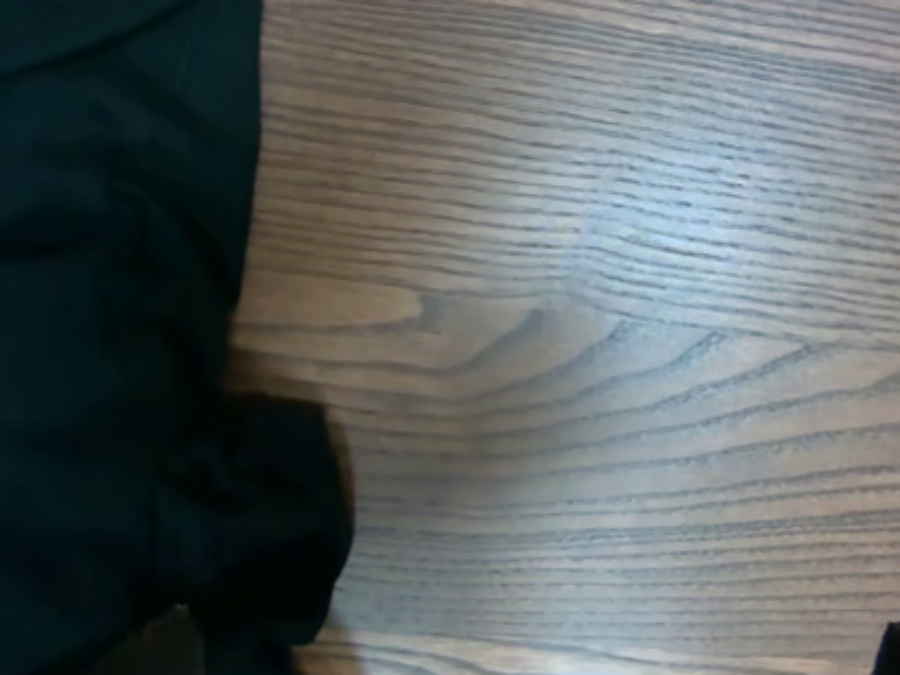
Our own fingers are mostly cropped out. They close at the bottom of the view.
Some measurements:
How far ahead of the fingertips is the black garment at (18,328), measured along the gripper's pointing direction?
around 0.114 meters
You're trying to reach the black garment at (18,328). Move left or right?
left
